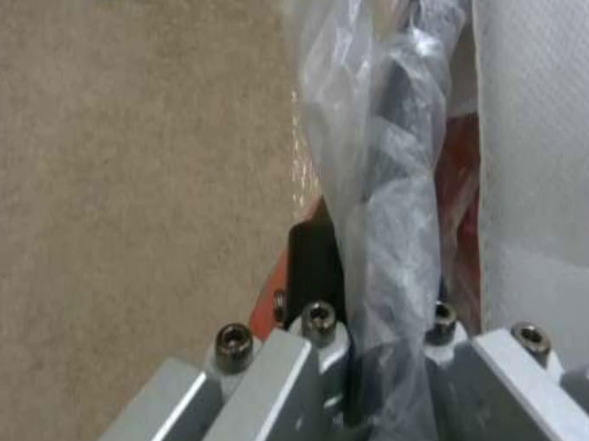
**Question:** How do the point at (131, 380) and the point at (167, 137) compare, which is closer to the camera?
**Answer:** the point at (131, 380)

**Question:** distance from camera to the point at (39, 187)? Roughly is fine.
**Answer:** 46cm

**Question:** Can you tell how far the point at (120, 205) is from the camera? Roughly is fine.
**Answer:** 47cm

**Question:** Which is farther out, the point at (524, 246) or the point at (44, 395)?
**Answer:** the point at (44, 395)

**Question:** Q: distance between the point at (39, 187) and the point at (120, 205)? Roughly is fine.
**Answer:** 8cm

